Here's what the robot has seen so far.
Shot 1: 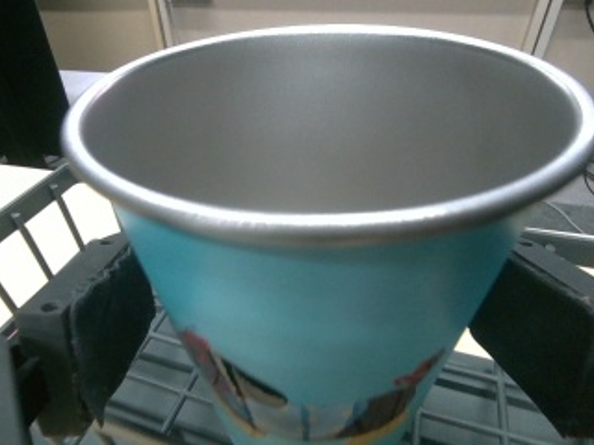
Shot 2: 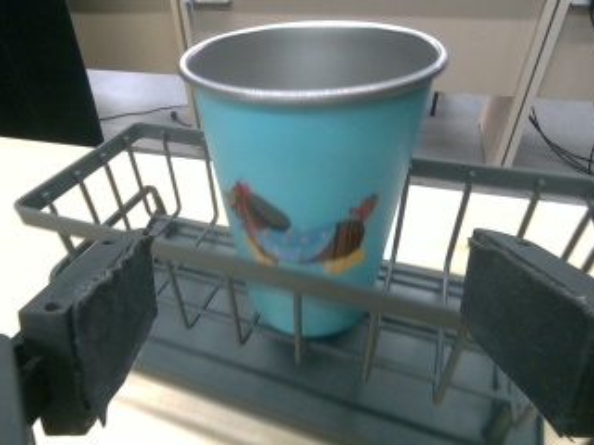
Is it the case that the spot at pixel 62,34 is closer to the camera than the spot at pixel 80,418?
no
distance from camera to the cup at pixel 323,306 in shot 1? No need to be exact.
0.04 m, roughly.
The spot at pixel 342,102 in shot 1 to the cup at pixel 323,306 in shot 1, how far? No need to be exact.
Around 0.06 m.
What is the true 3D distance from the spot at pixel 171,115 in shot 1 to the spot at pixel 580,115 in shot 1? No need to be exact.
About 0.07 m.
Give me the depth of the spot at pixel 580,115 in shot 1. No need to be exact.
The spot at pixel 580,115 in shot 1 sits about 0.05 m away.
